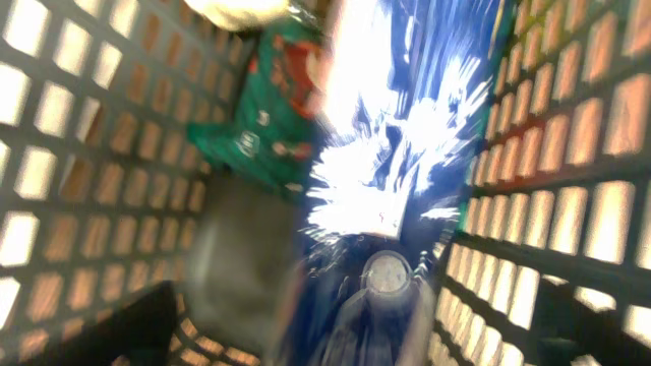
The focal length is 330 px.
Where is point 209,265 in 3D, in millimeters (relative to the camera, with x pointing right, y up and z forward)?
(-108, -75, 300)

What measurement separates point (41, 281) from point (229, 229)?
0.147 meters

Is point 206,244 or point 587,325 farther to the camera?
point 206,244

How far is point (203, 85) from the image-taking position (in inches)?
10.11

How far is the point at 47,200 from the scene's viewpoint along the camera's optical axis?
0.165 metres

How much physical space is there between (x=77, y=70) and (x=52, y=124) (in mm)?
31

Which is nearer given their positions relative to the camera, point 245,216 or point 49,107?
point 49,107

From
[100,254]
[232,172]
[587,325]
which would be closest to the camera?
[587,325]

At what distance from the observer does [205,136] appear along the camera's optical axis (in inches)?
10.17

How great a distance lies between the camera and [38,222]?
163 millimetres

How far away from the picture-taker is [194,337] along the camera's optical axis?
27.9 centimetres

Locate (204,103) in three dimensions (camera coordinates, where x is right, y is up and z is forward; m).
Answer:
(-0.098, 0.064, 0.262)

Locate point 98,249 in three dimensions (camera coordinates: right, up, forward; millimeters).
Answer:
(-138, -40, 196)

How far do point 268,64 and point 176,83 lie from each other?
0.067 metres

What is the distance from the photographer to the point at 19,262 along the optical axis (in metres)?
0.158

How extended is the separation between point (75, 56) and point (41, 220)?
85 mm

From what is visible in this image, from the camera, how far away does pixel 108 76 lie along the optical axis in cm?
18.5

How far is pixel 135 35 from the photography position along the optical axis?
0.197m

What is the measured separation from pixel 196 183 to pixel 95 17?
0.132m

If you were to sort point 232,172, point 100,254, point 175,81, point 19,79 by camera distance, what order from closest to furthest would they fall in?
point 19,79 → point 100,254 → point 175,81 → point 232,172

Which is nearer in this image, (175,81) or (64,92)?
(64,92)

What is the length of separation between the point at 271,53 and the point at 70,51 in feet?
0.405

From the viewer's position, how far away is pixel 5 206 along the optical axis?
14.9 centimetres
